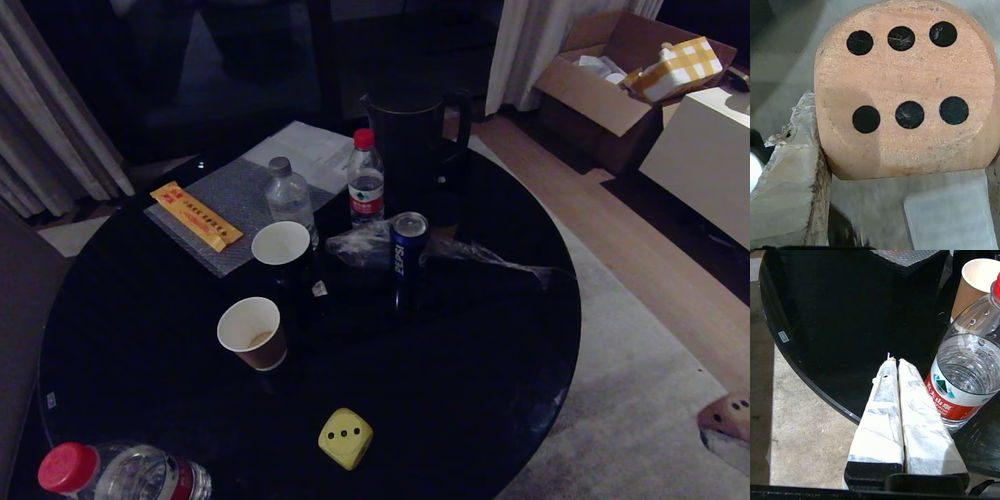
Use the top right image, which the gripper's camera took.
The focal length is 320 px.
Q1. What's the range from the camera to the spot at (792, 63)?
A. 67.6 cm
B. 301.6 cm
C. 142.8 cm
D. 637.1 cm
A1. A

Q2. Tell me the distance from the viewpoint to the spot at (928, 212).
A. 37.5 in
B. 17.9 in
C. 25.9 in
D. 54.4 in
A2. C

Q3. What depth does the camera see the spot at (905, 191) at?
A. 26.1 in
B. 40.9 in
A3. A

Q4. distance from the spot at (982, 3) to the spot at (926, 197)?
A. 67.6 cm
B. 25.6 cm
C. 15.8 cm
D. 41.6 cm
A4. D

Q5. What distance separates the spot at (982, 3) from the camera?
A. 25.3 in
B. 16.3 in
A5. A

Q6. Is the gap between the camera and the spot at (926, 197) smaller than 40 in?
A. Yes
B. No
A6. A

